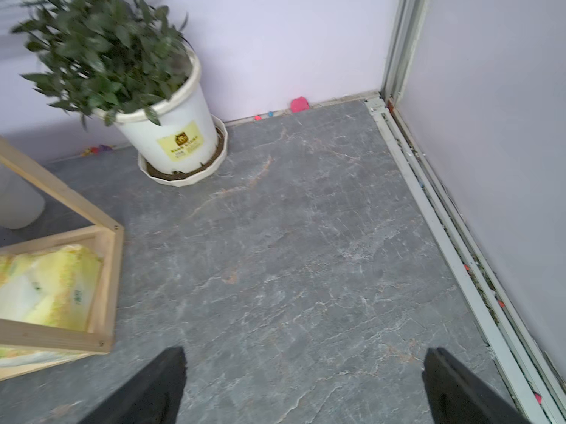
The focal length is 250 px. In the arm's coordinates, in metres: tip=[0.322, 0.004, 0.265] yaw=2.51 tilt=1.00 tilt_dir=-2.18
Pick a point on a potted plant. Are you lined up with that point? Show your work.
Potted plant: pixel (120, 60)
Spot straight below the gripper: (311, 376)
Offset right in the image ~ -0.227 m
Offset up in the image ~ 0.307 m
Image right, in the arm's axes = (cos(yaw), sin(yaw)) = (cos(2.51), sin(2.51)) = (-0.807, 0.590)
Image up, in the arm's axes = (-sin(yaw), cos(yaw)) = (-0.590, -0.807)
Move = offset right * image right + offset up * image up = -0.227 * (-0.807, 0.590) + 0.307 * (-0.590, -0.807) = (0.002, -0.382) m
New position = tip + move = (0.322, 0.004) + (0.002, -0.382) = (0.324, -0.378) m
Distance to move = sqrt(0.002**2 + (-0.382)**2) = 0.382 m
Lined up (within 0.02 m)? 0.382 >= 0.02, so no
